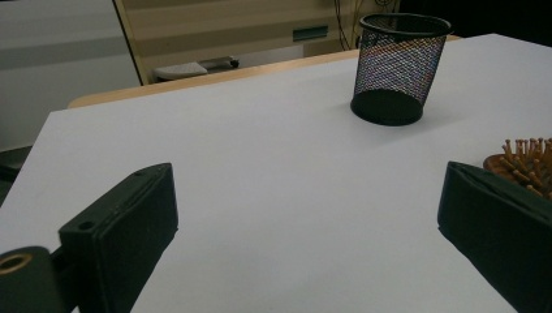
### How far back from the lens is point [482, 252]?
Approximately 7.5 centimeters.

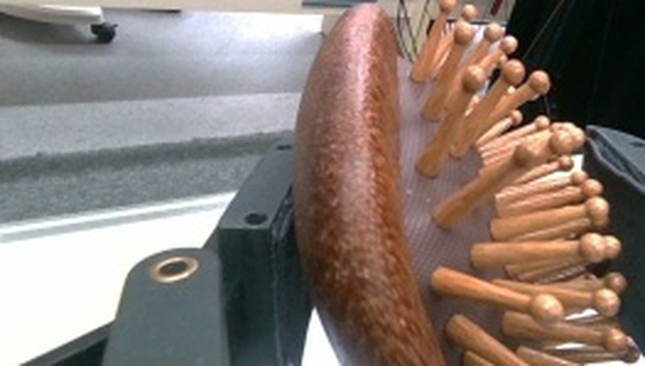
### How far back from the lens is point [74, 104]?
Approximately 145.1 centimeters.

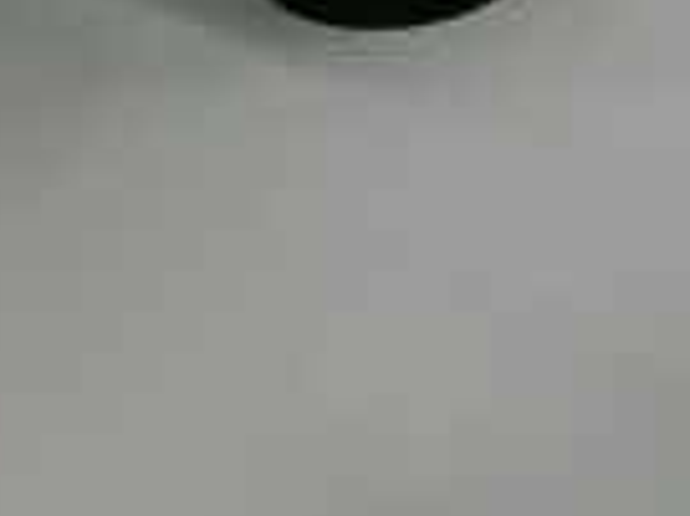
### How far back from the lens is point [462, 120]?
Approximately 27.7 centimeters.

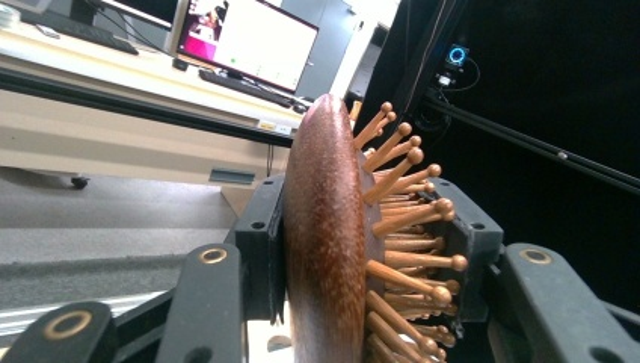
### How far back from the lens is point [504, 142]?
Approximately 120.5 centimeters.

